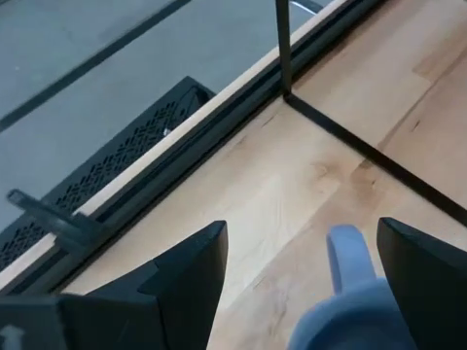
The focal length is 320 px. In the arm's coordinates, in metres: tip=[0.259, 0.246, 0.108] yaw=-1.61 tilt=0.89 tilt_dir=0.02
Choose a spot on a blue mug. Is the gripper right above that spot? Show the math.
Blue mug: at (346, 306)
Going straight down, the gripper lands at: (300, 296)
Gap right in the image ≈ 0.016 m
Gap up in the image ≈ -0.021 m
Image right, in the arm's axes = (cos(yaw), sin(yaw)) = (cos(-1.61), sin(-1.61)) = (-0.039, -0.999)
Image up, in the arm's axes = (-sin(yaw), cos(yaw)) = (0.999, -0.039)
Move = gap right · image right + gap up · image up = 0.016 · (-0.039, -0.999) + (-0.021) · (0.999, -0.039) = (-0.022, -0.015) m
New position = tip + move = (0.259, 0.246) + (-0.022, -0.015) = (0.237, 0.231) m
Length of the move = √((-0.022)² + (-0.015)²) = 0.027 m
Lined up (within 0.02 m)? 0.027 ≥ 0.02, so no
